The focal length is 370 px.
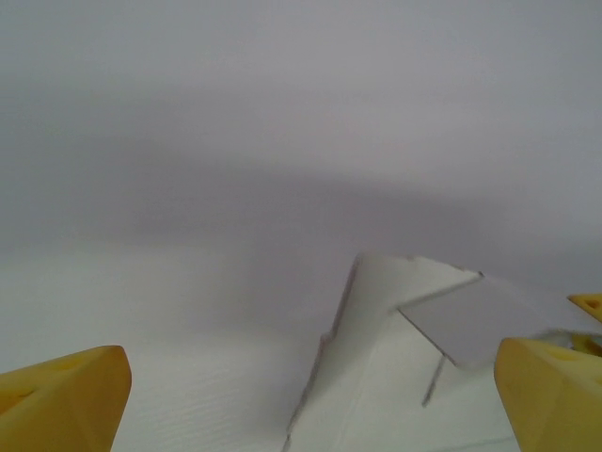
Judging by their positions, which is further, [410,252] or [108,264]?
[410,252]

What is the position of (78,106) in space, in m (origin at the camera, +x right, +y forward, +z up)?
(-0.133, 0.222, 0.072)

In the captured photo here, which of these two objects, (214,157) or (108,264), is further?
(214,157)

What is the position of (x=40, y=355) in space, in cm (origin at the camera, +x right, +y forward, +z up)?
(-12.9, 18.4, -6.5)

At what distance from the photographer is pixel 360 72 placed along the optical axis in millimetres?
315

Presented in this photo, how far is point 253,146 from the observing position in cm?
25.9

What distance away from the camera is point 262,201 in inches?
9.85

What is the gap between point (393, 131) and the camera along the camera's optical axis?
31.1 cm

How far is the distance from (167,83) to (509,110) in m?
0.333

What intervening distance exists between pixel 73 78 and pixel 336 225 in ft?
0.635

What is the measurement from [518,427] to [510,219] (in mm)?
292

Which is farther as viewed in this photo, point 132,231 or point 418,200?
point 418,200

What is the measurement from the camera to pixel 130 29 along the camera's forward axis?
248mm

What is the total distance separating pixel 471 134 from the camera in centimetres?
34.6

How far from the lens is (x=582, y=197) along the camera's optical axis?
1.259 ft

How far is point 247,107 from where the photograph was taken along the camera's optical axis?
26.5cm

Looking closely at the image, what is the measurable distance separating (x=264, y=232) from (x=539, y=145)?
12.50 inches

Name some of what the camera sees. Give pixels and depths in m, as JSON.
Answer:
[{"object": "folded paper box", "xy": [395, 377], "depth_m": 0.241}]
